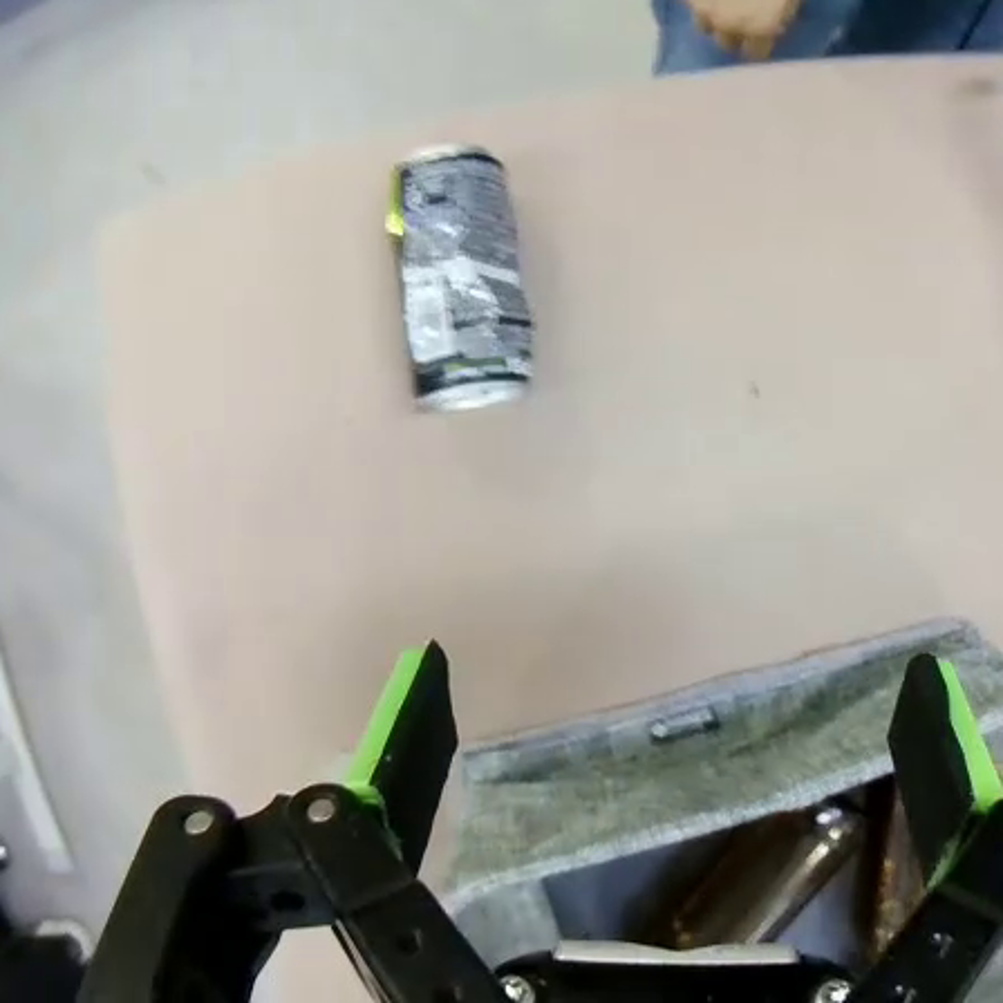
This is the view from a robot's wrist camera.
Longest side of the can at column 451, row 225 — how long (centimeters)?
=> Approx. 12 centimeters
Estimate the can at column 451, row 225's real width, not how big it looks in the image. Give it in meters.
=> Approx. 0.05 meters
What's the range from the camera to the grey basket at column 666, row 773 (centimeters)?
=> Approx. 33 centimeters
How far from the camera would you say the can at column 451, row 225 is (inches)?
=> Approx. 13 inches
